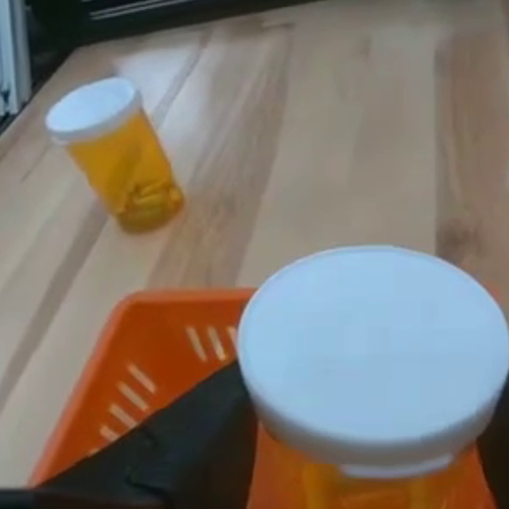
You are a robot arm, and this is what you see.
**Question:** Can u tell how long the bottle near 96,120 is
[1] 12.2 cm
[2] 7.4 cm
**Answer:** [2]

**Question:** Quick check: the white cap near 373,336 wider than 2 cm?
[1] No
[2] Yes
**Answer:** [2]

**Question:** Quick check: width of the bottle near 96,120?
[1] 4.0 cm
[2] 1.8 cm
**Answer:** [1]

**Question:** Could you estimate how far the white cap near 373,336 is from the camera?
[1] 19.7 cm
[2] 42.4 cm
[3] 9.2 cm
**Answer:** [3]

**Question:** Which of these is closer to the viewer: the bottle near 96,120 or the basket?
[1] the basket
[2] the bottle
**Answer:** [1]

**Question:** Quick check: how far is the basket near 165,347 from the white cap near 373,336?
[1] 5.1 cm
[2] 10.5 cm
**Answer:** [2]

